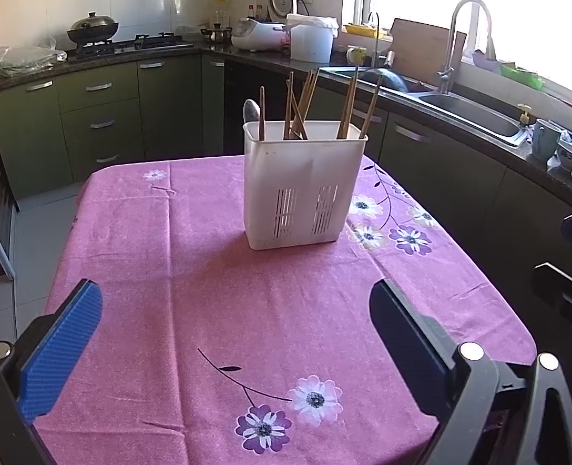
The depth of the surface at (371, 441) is 24.3 cm.
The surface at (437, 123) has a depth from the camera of 79.0 cm.
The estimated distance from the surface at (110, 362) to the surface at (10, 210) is 170.9 cm.
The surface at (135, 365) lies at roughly 27.3 cm from the camera.
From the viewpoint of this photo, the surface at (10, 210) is 130.6 cm away.
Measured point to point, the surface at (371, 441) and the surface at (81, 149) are 188.0 cm apart.
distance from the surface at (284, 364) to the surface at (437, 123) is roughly 76.9 cm
